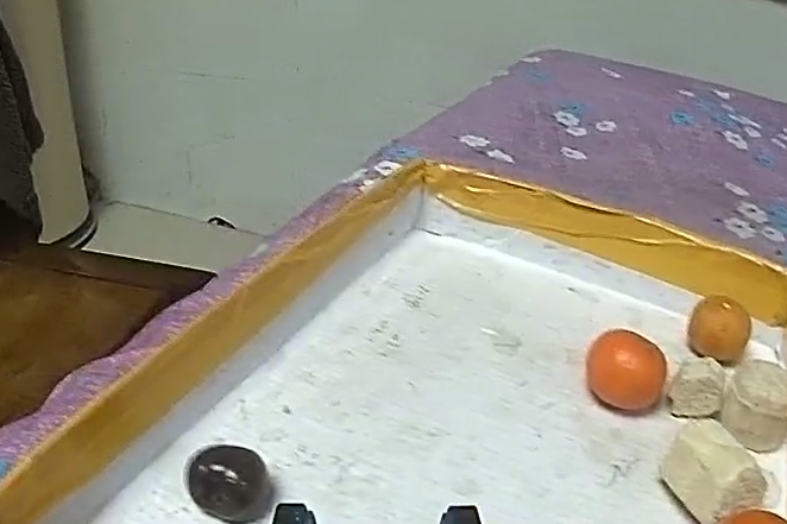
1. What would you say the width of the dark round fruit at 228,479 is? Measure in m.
0.026 meters
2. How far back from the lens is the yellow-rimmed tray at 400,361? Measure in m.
0.307 meters
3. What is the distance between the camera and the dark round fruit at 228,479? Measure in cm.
22.6 centimeters
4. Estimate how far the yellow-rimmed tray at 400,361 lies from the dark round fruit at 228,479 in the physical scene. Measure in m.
0.104 meters
